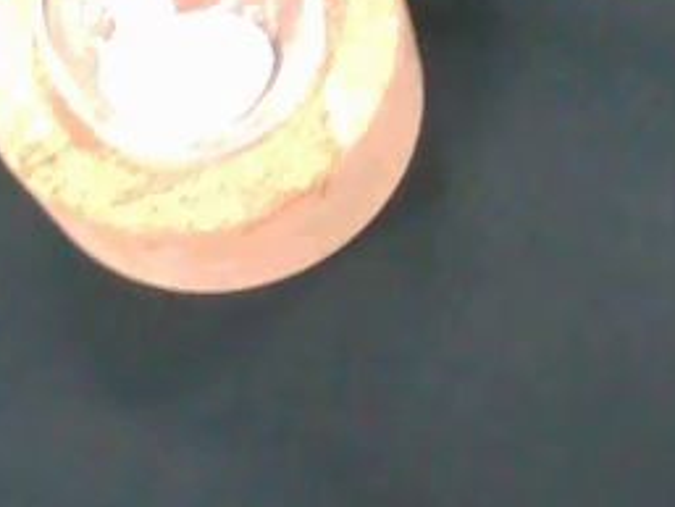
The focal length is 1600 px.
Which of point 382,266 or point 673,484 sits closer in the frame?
point 673,484

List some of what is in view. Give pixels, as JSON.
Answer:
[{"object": "cork ring", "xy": [245, 208]}]

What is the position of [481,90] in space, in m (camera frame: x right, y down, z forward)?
(0.028, -0.032, 0.312)

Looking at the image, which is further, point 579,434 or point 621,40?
point 621,40

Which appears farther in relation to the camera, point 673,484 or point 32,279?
point 32,279

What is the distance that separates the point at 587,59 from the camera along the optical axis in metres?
0.311

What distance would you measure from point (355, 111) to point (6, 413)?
0.286 feet

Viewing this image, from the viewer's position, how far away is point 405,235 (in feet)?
0.995

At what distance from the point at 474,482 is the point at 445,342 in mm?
27

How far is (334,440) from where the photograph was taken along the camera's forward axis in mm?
291

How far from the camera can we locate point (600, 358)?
28.9cm

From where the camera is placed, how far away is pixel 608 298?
293mm

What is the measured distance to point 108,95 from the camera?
0.284 m

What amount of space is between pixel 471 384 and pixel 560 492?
0.084ft

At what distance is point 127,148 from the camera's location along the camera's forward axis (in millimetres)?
284

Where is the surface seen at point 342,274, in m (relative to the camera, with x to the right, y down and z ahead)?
(0.001, 0.004, 0.302)

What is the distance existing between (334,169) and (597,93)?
0.060m

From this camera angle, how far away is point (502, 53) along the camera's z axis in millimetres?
314
